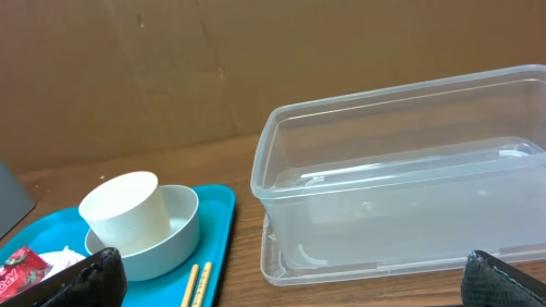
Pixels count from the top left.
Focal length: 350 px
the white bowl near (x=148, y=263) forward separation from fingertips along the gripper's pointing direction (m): 0.183
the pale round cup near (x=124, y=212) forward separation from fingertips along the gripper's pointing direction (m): 0.187
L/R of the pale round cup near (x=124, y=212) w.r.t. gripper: left
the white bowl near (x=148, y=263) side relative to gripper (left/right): left
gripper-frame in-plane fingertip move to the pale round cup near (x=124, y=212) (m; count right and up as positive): (-0.151, -0.120)
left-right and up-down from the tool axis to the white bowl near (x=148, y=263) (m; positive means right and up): (-0.138, -0.177)
